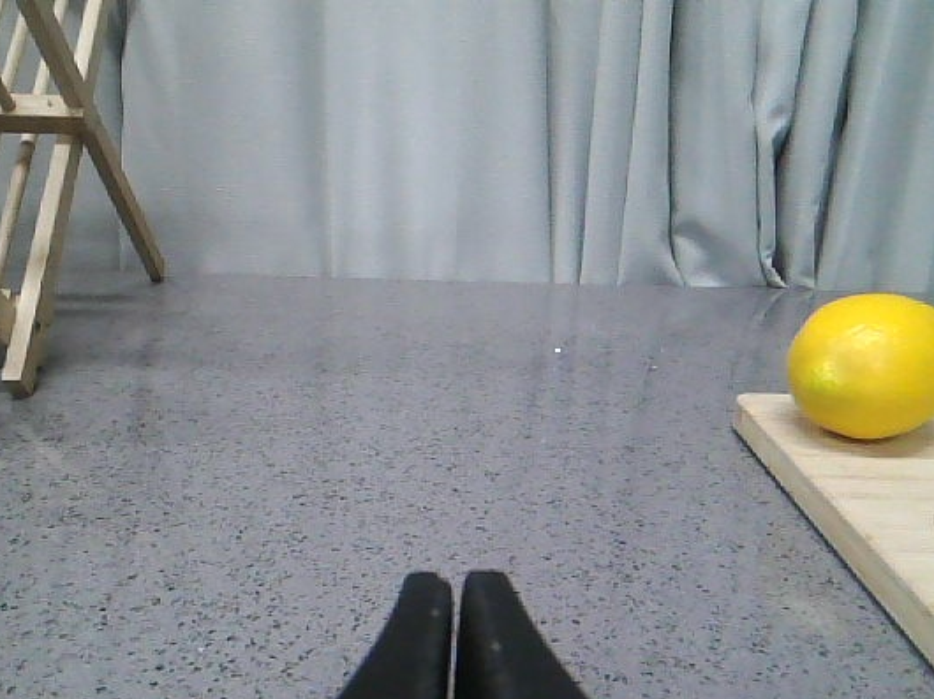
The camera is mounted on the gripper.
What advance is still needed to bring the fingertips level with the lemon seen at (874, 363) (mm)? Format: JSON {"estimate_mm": 242}
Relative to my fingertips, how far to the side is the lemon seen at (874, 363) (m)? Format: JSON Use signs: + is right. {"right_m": 0.176}
